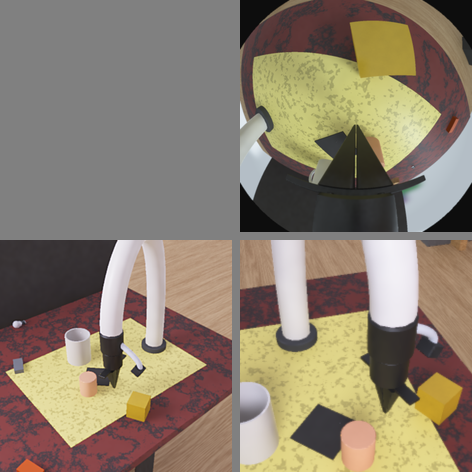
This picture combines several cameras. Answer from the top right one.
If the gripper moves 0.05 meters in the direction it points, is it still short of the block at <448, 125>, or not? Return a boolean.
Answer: False
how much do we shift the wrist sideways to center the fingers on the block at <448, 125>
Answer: Just about 32.0 centimeters right.
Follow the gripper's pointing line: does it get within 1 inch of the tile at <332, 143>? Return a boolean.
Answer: False
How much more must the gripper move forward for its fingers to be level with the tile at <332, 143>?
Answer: 2.6 centimeters in the pointing direction.
